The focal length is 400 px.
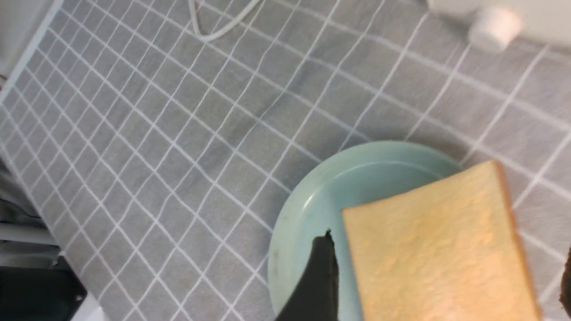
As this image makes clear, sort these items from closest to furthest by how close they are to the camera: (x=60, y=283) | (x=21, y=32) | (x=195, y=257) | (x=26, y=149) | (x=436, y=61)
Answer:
(x=436, y=61), (x=195, y=257), (x=60, y=283), (x=26, y=149), (x=21, y=32)

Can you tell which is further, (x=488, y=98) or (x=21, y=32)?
(x=21, y=32)

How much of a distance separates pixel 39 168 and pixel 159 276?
320mm

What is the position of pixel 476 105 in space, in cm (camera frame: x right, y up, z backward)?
(14.3, 4.9, -31.9)

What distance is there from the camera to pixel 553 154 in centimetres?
28.7

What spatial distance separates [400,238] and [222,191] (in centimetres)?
20.9

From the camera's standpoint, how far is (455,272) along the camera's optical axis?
10.29 inches

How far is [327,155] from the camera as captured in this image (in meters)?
0.373

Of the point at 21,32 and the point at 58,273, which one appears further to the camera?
the point at 21,32

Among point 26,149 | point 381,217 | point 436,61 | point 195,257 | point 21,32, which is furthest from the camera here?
point 21,32

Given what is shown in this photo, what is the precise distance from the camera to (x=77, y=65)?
642mm

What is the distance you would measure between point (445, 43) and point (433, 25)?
0.021m

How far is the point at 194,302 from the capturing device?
1.333 feet

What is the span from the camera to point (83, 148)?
0.573 metres

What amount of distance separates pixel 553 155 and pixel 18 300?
0.519 meters

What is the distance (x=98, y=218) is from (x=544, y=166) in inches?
19.05

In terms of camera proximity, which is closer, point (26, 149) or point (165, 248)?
point (165, 248)

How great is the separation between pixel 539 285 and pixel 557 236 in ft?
0.115

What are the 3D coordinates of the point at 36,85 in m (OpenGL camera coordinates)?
(-0.441, 0.140, -0.695)

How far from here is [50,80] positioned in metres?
0.673

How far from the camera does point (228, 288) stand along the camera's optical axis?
392 mm

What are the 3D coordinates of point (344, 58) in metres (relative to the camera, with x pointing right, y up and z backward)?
(0.048, 0.104, -0.384)

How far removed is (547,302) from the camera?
0.270 metres
